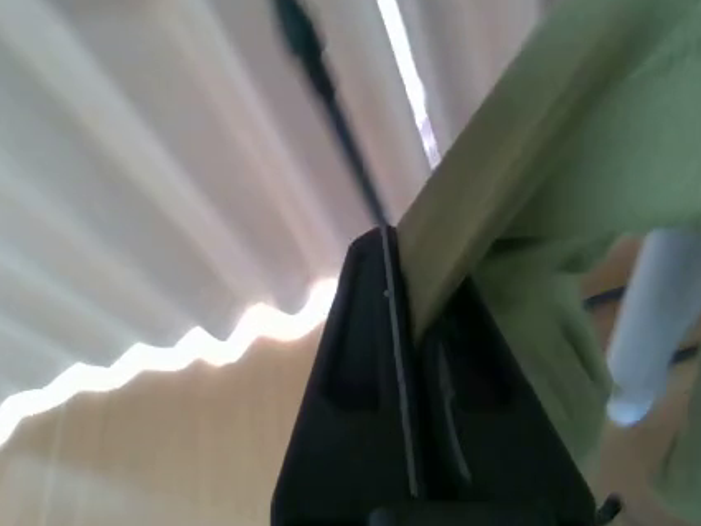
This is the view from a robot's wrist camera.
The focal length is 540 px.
> For the spot at x=205, y=218 and the spot at x=371, y=5, which is farther from the camera?
The spot at x=205, y=218
> Guess how far the spot at x=362, y=106 is from the lens.
77.3 cm
> Say how far the spot at x=98, y=101 is from the spot at x=104, y=109.
1.5 cm
> Which is nearer to the camera, would you say: the spot at x=73, y=380 or the spot at x=104, y=109?
The spot at x=104, y=109
> Which is closer to where the photo was taken from, the spot at x=98, y=101 or the spot at x=121, y=439?
The spot at x=98, y=101
